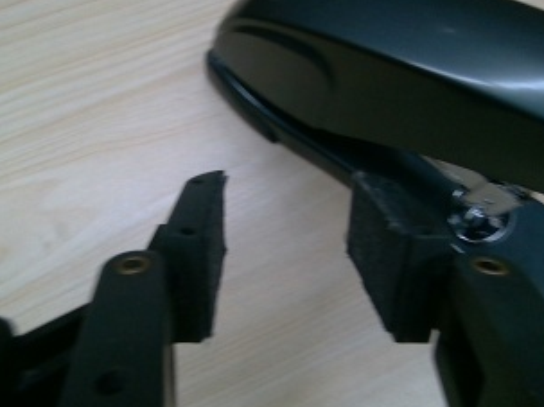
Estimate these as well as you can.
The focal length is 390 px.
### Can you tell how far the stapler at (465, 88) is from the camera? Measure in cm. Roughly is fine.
10 cm.

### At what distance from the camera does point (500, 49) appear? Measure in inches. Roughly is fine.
4 in.

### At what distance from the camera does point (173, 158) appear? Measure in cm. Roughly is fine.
18 cm.

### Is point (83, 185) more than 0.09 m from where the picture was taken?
Yes.

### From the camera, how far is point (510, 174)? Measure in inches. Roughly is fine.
5 in.

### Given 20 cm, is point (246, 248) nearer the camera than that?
Yes.

